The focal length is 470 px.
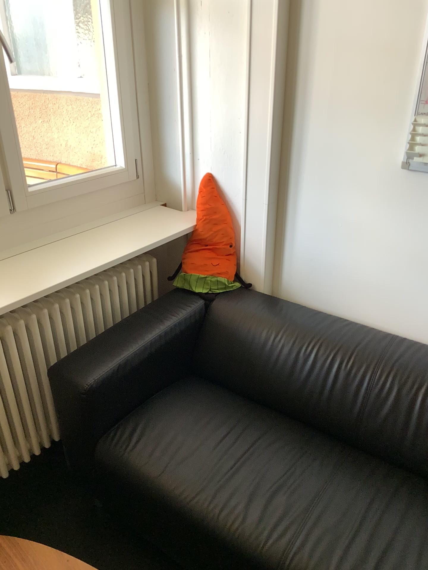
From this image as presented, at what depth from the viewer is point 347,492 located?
1.39 metres

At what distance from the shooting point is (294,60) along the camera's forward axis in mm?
1635

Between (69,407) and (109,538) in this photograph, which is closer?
(69,407)

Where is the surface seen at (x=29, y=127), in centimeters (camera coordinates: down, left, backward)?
(-89, 108, -278)

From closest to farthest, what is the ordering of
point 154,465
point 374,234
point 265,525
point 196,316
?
1. point 265,525
2. point 154,465
3. point 374,234
4. point 196,316

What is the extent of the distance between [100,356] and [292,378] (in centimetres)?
73

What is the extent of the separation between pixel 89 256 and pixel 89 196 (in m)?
0.40

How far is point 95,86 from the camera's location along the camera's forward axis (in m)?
2.28

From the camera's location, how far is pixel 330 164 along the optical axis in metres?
1.69

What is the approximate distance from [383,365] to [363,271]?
0.37 m

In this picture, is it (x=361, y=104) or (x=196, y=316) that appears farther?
(x=196, y=316)

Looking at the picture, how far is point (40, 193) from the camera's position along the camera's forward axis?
1.79 meters

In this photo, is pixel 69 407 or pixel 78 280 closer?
pixel 69 407

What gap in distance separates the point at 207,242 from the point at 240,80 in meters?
0.65

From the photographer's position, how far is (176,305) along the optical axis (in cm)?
203

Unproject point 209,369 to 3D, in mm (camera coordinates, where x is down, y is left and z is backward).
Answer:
(368, 14, -1911)

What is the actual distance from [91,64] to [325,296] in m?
1.55

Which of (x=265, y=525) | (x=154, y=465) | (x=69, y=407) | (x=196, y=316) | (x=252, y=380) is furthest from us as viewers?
(x=196, y=316)

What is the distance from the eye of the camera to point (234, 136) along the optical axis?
1874 mm

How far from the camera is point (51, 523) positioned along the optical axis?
1.74 metres

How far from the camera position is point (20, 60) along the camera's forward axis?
234cm

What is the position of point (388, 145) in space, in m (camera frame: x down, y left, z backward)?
(-0.44, -0.57, -1.53)

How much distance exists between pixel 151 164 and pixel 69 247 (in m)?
0.68
